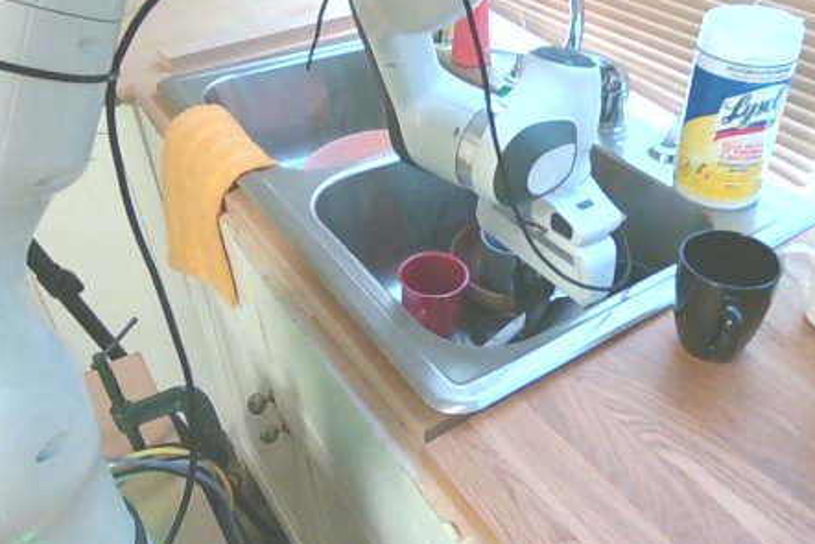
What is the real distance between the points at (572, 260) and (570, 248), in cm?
2.7
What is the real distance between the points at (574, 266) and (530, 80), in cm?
20.8
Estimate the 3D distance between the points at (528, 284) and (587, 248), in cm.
14.0
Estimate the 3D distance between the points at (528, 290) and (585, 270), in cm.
13.3
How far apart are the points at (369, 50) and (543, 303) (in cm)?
38.9
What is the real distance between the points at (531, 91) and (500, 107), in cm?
3.4
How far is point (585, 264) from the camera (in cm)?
74.7
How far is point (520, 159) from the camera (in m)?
0.642
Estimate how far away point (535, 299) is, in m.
0.864
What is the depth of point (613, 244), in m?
0.765
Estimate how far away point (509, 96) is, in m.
0.670
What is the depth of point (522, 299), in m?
0.887
